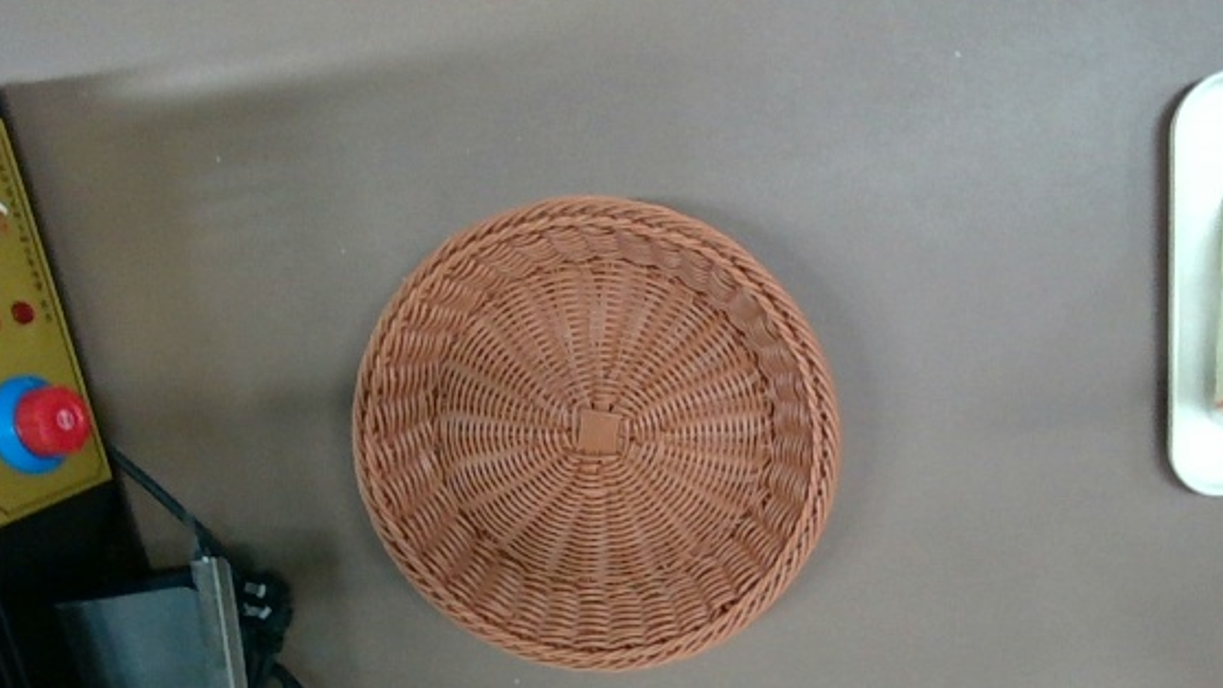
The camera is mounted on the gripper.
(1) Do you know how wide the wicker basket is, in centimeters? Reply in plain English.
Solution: About 28.8 cm, judging by the image.
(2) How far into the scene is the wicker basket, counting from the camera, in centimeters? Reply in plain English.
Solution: I'd estimate 54.2 cm.
